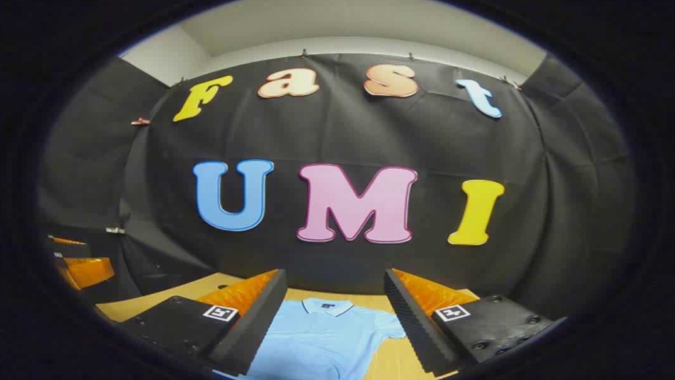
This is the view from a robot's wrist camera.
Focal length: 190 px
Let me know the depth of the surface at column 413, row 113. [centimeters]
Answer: Approx. 54.3 cm.
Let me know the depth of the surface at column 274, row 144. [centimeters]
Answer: Approx. 59.8 cm.
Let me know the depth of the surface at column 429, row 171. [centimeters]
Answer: Approx. 55.5 cm.
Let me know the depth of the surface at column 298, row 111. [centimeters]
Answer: Approx. 58.2 cm.
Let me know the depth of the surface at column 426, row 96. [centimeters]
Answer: Approx. 53.0 cm.
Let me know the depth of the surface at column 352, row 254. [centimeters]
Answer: Approx. 60.5 cm.
